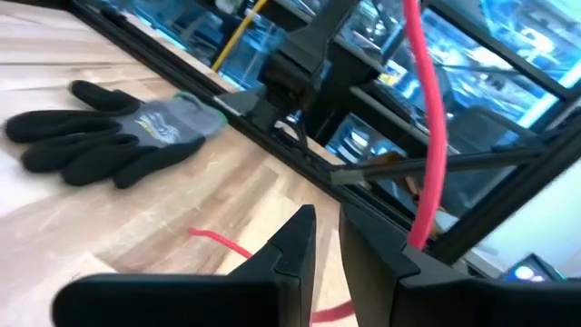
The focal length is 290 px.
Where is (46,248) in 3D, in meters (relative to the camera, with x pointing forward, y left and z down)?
(0.185, 0.156, 0.052)

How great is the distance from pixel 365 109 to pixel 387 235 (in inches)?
29.69

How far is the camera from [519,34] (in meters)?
2.70

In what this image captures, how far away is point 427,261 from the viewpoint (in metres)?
0.06

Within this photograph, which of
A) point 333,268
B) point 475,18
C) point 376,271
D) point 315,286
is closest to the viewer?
point 376,271

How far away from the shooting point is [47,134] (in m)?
0.24

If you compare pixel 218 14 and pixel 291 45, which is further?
pixel 218 14

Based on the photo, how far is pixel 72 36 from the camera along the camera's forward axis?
41.7 centimetres

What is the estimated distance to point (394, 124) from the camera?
0.78 meters

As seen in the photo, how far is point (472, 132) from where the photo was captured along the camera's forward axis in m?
1.11

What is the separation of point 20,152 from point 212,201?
0.16 m

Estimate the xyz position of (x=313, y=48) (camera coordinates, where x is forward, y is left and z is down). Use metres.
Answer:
(0.418, -0.029, -0.168)

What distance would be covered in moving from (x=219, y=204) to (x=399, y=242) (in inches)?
10.17

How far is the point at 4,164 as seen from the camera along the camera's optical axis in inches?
8.35

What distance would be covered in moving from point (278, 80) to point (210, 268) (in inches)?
11.26

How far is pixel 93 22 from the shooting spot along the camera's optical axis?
1.558 ft

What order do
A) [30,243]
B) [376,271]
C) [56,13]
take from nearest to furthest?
1. [376,271]
2. [30,243]
3. [56,13]

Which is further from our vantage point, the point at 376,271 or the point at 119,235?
the point at 119,235

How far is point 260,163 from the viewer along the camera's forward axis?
42.9 cm

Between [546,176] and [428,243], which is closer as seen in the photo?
[546,176]

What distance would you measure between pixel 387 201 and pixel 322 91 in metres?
0.41

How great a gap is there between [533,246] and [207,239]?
10.138ft

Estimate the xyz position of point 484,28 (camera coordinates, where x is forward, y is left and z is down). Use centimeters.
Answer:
(276.2, -181.4, -130.9)
